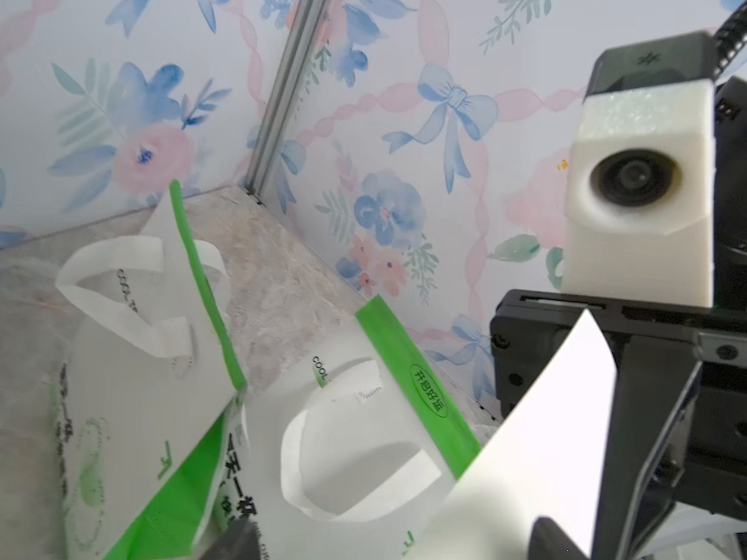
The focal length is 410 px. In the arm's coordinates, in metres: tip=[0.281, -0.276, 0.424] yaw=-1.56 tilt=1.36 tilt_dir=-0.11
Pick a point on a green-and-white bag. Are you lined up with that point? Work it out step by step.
Green-and-white bag: pixel (150, 378)
Going straight down, the gripper lands at: (395, 533)
Offset right in the image: about -0.094 m
Offset up in the image: about 0.155 m
Image right, in the arm's axes = (cos(yaw), sin(yaw)) = (cos(-1.56), sin(-1.56)) = (0.011, -1.000)
Image up, in the arm's axes = (-sin(yaw), cos(yaw)) = (1.000, 0.011)
Move = offset right * image right + offset up * image up = -0.094 * (0.011, -1.000) + 0.155 * (1.000, 0.011) = (0.154, 0.096) m
New position = tip + move = (0.281, -0.276) + (0.154, 0.096) = (0.435, -0.180) m
Length of the move = sqrt(0.154^2 + 0.096^2) = 0.181 m
Lined up (within 0.02 m)? 0.181 >= 0.02, so no
